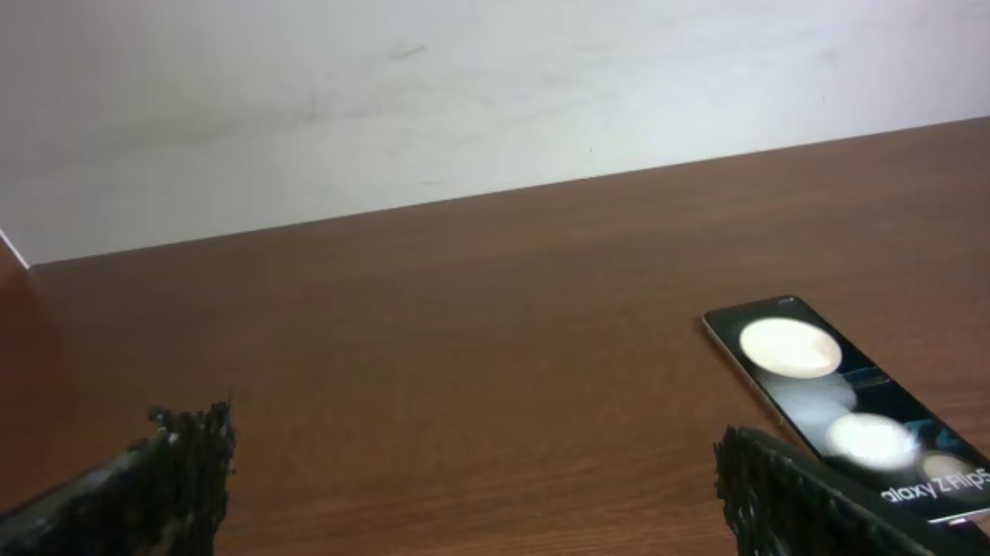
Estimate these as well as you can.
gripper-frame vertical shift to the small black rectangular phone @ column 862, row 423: 12.7 cm down
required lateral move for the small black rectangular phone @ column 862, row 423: right
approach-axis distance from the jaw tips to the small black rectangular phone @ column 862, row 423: 14.3 cm
